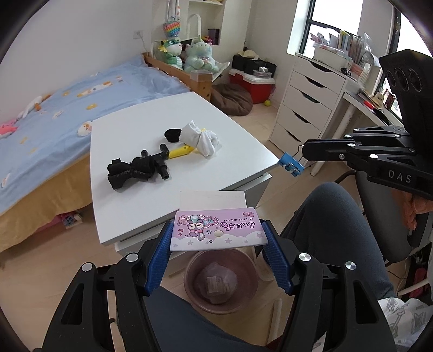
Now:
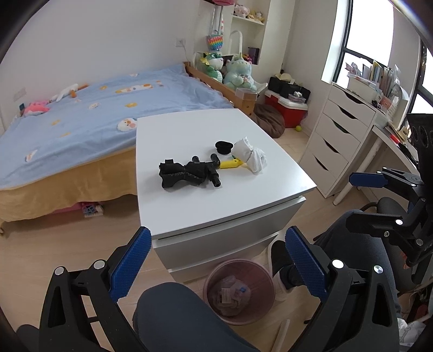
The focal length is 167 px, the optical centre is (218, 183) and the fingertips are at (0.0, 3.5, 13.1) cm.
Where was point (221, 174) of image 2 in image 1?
[171, 164]
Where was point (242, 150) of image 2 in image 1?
[189, 135]
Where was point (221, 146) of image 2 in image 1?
[170, 134]
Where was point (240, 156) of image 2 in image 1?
[189, 142]
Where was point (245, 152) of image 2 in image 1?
[193, 136]
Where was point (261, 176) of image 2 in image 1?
[215, 159]
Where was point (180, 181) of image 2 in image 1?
[129, 179]
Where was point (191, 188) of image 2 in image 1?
[141, 185]
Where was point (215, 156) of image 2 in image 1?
[164, 146]
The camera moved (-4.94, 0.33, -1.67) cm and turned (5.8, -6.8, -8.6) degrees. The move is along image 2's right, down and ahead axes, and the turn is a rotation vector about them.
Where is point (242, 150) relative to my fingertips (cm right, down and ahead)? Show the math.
Match in image 1: (189, 135)
Lens distortion: small
With the camera's turn undone = (189, 135) rotated by (-5.8, 6.8, 8.6) degrees = (215, 151)
Parallax in x = 215 − 242 = -27 px
Pixels from centre = 215 − 218 = -3 px
Depth = (focal length × move right − pixels from centre × move ahead) ÷ parallax = (167 × (-4.94) − (-3) × (-1.67)) ÷ (-27) = (-824.98 − 5.01) ÷ (-27) = -829.99 ÷ (-27) = 30.7 cm
Right of the camera ≈ 4.5 cm
Down from the camera ≈ -6.3 cm
From the fingertips = (right, down, depth) − fingertips = (4.5, -6.3, 30.7) − (0.0, 3.5, 13.1) = (4.5, -9.8, 17.6) cm
Between the fingers? no
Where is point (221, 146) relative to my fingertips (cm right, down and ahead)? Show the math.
Match in image 1: (170, 134)
Lens distortion: too large to triangulate
Depth ≈ 33.9 cm
Right of the camera ≈ 0.5 cm
Down from the camera ≈ -7.8 cm
From the fingertips = (right, down, depth) − fingertips = (0.5, -7.8, 33.9) − (0.0, 3.5, 13.1) = (0.5, -11.3, 20.8) cm
Between the fingers? no
